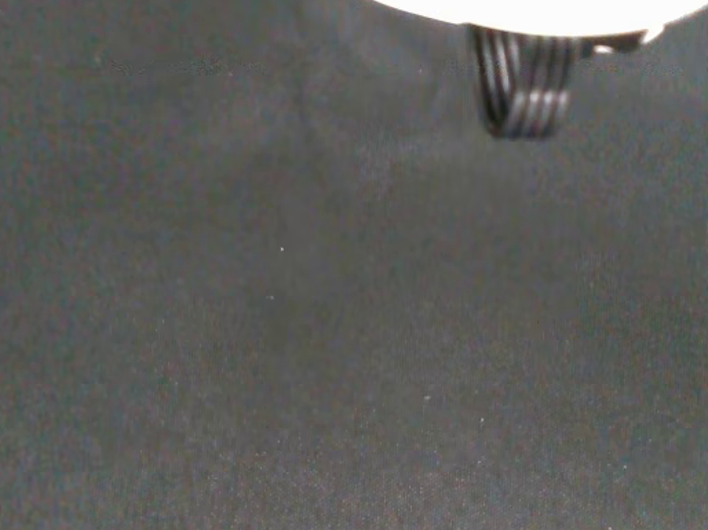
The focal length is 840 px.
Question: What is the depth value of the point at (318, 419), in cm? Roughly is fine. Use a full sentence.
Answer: The distance from the camera to the point at (318, 419) comes out to 21 centimeters.

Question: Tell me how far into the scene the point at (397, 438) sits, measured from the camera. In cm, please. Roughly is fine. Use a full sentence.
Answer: From the viewpoint of this photo, the point at (397, 438) is 21 centimeters away.

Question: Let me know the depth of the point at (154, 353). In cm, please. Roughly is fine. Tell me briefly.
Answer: The depth of the point at (154, 353) is 21 centimeters.

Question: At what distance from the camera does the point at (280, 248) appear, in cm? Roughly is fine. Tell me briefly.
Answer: The point at (280, 248) is at a depth of 22 centimeters.

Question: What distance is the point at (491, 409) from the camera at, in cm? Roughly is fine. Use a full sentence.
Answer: The camera sees the point at (491, 409) at a depth of 22 centimeters.

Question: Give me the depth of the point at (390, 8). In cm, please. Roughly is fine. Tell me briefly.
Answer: The point at (390, 8) sits 22 centimeters from the camera.

